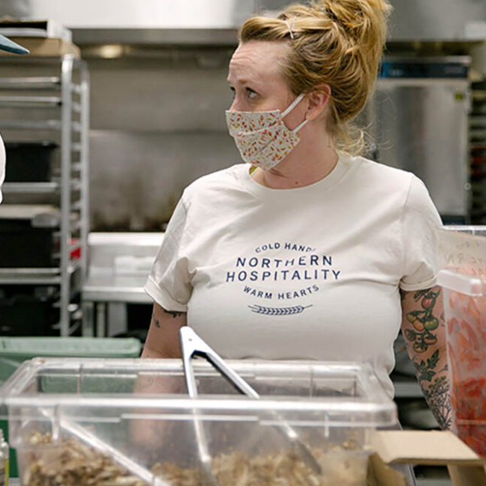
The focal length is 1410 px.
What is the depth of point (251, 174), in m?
2.270
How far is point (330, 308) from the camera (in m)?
2.093
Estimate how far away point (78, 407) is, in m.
1.520
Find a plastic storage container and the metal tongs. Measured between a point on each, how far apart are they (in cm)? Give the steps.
Plastic storage container: pixel (156, 478), depth ≈ 150.4 cm
Metal tongs: pixel (238, 383), depth ≈ 163.0 cm
Gap in the image plane ≈ 13.7 cm
Depth gap = 163.0 − 150.4 = 12.6 cm
Straight-line distance = √(gap in the image plane² + depth gap²) = √(13.7² + 12.6²) = 18.6 cm
